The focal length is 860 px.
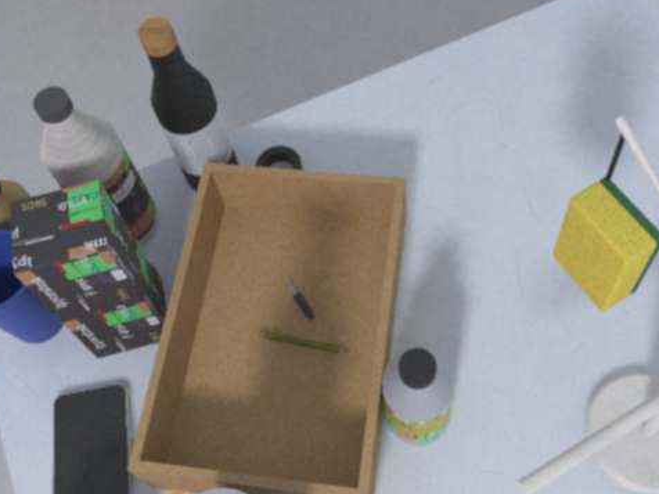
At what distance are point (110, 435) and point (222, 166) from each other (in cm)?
27.4

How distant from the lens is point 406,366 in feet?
2.213

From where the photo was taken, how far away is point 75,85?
78.55 inches

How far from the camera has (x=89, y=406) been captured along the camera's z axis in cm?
82.0

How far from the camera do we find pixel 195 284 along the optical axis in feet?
2.733

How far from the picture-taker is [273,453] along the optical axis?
0.789 m

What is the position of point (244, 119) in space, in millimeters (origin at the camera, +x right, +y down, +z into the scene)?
(-190, -285, 1906)

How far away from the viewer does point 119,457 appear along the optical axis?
795mm

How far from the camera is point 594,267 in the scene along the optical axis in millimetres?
603

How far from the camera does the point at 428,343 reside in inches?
32.44

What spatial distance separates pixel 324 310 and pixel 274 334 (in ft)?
0.178

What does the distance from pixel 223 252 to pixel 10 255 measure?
0.672 feet

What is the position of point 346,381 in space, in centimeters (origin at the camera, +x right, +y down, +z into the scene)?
(1.6, 12.5, 81.2)

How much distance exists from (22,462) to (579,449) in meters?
0.508
